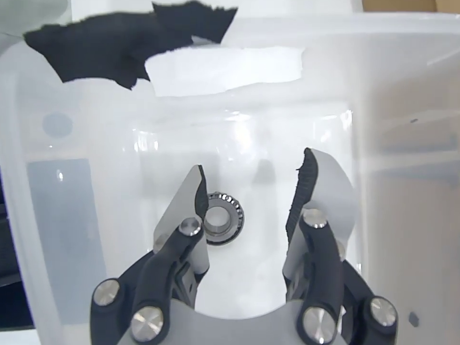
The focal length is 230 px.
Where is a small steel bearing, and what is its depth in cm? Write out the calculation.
Position in the image: (222, 224)
Opposite edges: (220, 244), (227, 195)
Size in the image = √((227 - 220)² + (244 - 195)²) = 49 px
Actual size ≈ 3.6 cm
Distance from the camera = focal length × actual size / size in the image = 230 × 3.6 / 49 = 16.9 cm
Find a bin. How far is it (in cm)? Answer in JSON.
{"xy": [422, 210], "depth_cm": 12.7}
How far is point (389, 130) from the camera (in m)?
0.148
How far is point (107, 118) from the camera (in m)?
0.165
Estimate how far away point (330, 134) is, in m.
0.178
